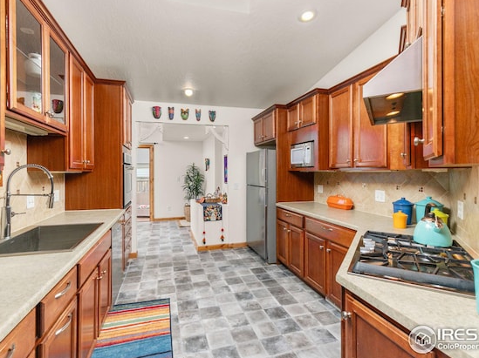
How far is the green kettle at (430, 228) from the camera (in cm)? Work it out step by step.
Edge pixels: (430, 203), (430, 246)
Physical size ≈ 26.5 cm
Size in pixels = 246 - 203 = 43 px
Focal length ≈ 240 px
Distance = focal length * physical size / size in pixels = 240 * 26.5 / 43 = 147.9 cm
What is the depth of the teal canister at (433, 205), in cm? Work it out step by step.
Edge pixels: (415, 219), (443, 205)
Physical size ≈ 26.1 cm
Size in pixels = sqrt((443 - 415)^2 + (219 - 205)^2) = 31 px
Distance = focal length * physical size / size in pixels = 240 * 26.1 / 31 = 202.1 cm
